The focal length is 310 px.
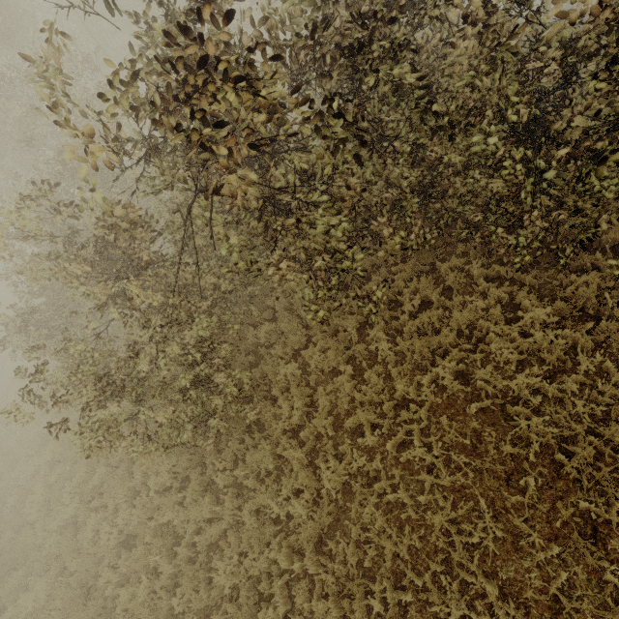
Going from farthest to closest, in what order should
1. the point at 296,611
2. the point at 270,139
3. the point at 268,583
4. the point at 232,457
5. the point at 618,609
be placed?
the point at 232,457, the point at 268,583, the point at 296,611, the point at 618,609, the point at 270,139

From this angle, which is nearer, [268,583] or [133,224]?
[133,224]

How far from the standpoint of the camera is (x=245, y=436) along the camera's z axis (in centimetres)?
789

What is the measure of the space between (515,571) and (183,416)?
6208mm

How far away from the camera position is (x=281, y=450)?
261 inches

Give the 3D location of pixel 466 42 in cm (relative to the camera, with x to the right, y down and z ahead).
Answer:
(175, -297, 344)

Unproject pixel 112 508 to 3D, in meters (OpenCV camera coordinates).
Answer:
(-5.51, 5.57, 8.67)

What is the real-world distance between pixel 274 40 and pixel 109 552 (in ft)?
38.3

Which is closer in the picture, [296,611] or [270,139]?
[270,139]

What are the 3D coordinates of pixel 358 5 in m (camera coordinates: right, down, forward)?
(0.72, -4.50, 4.58)

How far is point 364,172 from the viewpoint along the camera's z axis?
18.0ft

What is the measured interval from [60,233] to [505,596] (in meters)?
14.9

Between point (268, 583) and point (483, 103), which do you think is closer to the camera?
point (483, 103)

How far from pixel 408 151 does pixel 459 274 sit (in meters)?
3.49

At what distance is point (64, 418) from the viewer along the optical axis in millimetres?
5582

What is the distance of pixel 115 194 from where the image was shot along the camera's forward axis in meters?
12.0

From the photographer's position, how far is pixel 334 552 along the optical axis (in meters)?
5.60

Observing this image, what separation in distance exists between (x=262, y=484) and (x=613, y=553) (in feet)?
19.8

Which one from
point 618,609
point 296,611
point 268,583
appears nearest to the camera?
point 618,609

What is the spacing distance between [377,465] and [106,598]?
767cm

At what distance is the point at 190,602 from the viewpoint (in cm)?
665

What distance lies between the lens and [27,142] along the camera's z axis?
10641mm

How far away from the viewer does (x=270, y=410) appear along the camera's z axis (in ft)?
25.5
